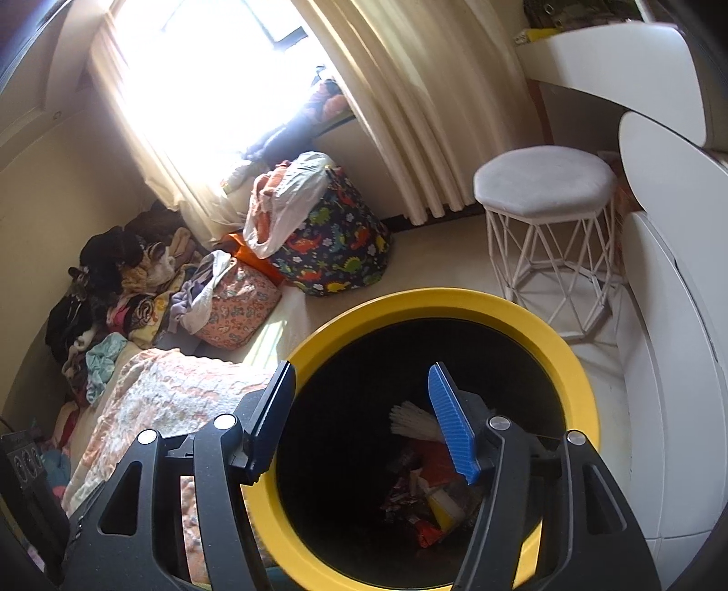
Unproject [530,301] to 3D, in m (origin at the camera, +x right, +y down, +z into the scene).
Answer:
(0.526, 0.009, 0.764)

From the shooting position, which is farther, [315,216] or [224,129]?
[224,129]

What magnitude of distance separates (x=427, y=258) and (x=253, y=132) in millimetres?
1315

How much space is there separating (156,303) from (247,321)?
0.69 metres

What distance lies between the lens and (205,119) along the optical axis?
1369 millimetres

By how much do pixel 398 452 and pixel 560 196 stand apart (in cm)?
50.3

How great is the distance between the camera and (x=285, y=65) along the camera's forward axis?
3.457 ft

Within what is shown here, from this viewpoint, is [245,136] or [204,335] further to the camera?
[245,136]

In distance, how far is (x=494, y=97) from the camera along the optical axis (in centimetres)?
69.4

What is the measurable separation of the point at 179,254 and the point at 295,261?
3.310ft

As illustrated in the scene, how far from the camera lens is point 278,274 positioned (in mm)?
1627

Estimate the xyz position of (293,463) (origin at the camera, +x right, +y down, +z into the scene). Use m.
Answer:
(-0.061, 0.147, 0.213)

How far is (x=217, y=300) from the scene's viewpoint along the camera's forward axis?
1274mm

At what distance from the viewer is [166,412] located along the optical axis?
366 mm

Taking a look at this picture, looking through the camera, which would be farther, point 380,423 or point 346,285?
point 346,285

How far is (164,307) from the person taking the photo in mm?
1425

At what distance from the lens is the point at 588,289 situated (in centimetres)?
66.4
